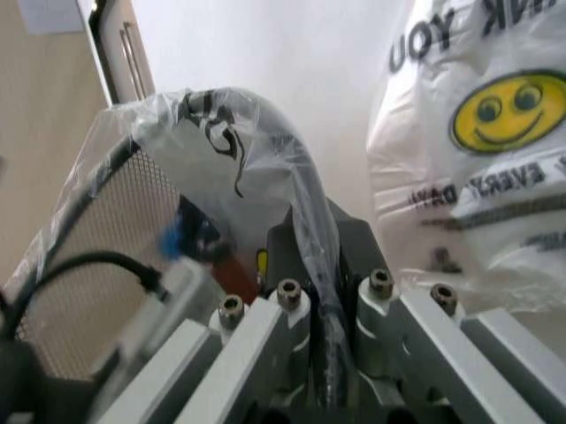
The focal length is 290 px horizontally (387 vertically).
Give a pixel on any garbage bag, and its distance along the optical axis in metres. column 252, row 146, 0.132 m
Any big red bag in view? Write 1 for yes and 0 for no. 0
